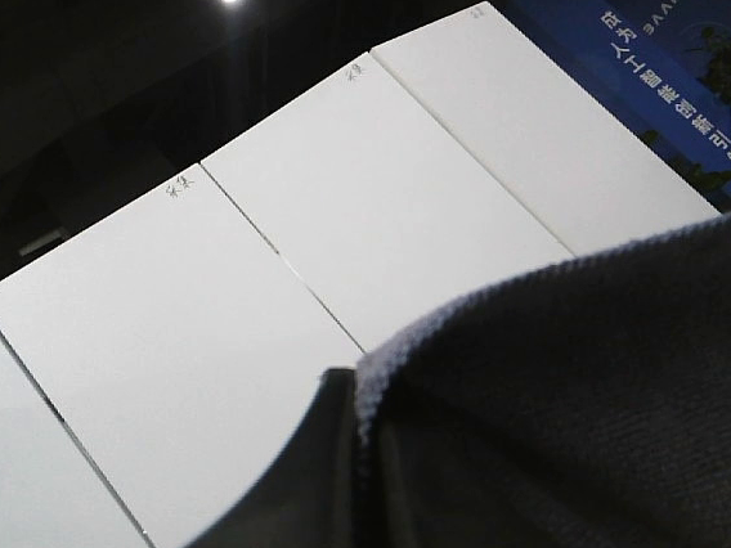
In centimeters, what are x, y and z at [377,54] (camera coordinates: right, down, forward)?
(2.5, -44.8, 127.9)

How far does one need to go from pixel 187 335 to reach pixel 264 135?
40.0 centimetres

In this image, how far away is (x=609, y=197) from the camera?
4.112 ft

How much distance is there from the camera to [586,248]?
1.193 metres

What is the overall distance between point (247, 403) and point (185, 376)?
10.3cm

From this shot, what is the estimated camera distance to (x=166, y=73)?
3.380 meters

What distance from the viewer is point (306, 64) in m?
3.734

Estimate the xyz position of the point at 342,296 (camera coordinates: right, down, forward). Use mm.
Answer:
(-38, 38, 1078)

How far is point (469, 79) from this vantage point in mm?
1298

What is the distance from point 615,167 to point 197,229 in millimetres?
832

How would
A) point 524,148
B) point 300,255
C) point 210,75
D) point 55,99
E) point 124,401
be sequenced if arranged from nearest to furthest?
point 124,401 < point 300,255 < point 524,148 < point 55,99 < point 210,75

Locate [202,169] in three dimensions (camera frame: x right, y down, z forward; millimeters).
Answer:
(-289, -187, 1120)

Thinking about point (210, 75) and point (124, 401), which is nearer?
point (124, 401)

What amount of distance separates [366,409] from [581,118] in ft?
4.415

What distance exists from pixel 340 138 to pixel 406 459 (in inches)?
44.93

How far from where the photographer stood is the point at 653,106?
4.373m

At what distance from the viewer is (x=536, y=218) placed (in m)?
1.201

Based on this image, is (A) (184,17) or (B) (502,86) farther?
(A) (184,17)

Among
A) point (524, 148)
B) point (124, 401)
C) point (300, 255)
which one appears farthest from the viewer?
point (524, 148)

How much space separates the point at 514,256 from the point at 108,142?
9.732 ft

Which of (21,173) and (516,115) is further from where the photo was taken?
(21,173)

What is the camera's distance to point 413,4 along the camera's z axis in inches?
154.91

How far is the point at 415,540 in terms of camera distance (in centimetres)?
6.7
